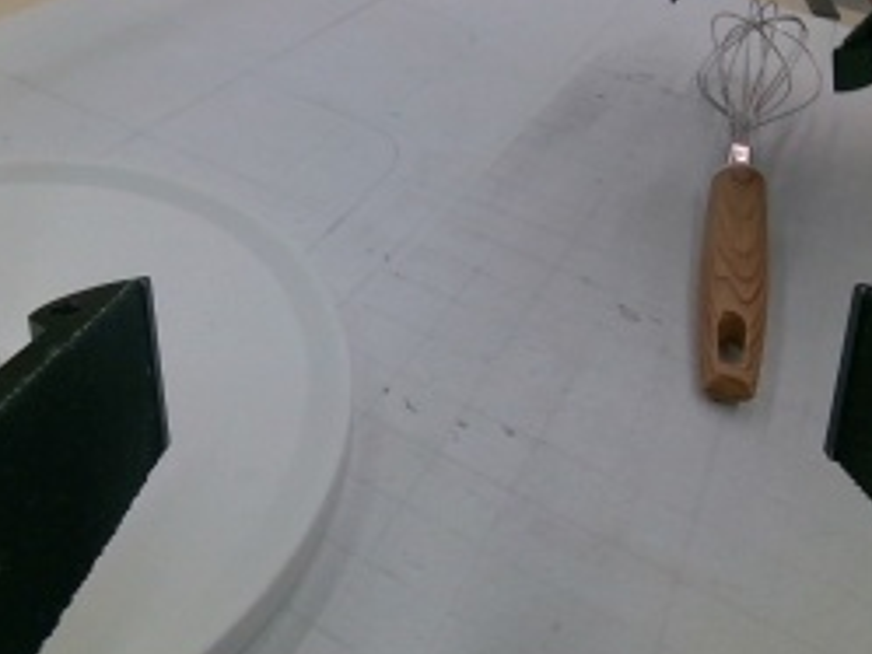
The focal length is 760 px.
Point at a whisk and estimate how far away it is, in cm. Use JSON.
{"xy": [758, 89], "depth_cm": 42.8}
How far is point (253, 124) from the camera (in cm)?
33.7
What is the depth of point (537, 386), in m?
0.241
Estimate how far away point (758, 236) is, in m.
0.283
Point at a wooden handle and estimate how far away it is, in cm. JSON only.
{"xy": [737, 250], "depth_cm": 27.7}
